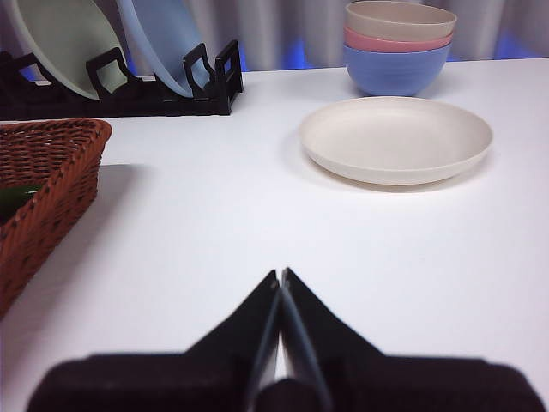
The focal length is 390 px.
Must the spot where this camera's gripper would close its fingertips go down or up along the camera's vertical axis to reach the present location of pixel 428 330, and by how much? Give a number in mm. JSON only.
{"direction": "down", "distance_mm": 48}

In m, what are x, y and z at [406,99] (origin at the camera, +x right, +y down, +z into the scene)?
(0.160, -0.134, 0.496)

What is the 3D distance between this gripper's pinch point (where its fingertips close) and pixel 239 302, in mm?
152

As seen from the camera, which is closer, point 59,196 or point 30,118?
point 59,196

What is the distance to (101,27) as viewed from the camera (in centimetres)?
64.0

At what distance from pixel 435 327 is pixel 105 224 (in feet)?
0.94

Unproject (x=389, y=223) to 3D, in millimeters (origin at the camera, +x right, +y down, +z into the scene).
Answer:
(92, 16, 331)

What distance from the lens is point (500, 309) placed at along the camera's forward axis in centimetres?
24.9

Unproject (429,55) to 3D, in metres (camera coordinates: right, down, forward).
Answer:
(0.191, -0.193, 0.502)

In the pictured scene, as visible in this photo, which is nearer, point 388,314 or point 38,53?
point 388,314

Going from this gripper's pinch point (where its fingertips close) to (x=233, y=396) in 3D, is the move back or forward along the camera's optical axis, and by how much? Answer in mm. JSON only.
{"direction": "back", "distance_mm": 64}

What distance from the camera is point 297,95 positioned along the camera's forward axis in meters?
0.63

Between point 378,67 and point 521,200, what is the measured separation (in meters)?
0.26

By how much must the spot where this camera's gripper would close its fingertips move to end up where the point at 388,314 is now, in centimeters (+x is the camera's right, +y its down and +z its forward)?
(6.8, 4.1, 12.8)

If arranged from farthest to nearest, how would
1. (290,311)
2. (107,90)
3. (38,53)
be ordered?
(107,90) → (38,53) → (290,311)

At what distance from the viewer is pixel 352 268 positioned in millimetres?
288

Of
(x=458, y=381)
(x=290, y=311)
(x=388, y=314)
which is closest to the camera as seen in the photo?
(x=458, y=381)

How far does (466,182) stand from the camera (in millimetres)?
378

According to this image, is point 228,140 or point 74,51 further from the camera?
point 74,51

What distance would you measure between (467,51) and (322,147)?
0.45 meters

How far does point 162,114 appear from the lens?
57.7 cm

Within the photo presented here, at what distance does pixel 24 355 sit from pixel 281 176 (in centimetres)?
26.4

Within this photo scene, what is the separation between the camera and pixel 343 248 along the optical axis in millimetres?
308

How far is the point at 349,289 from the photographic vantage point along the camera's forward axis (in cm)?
27.1

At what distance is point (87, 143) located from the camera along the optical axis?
1.099 ft

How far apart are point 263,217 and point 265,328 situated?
0.854ft

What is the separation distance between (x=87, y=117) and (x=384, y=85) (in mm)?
442
